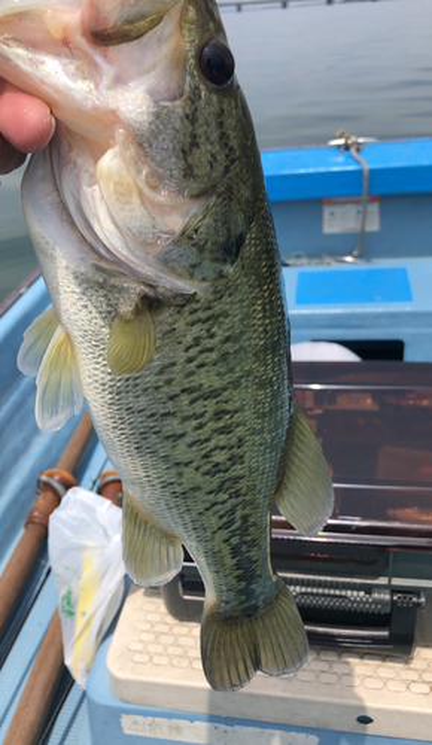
Estimate how far from the lens the white plastic bag is. Measure in cm. A rough figure will do. Number only.
Answer:
68
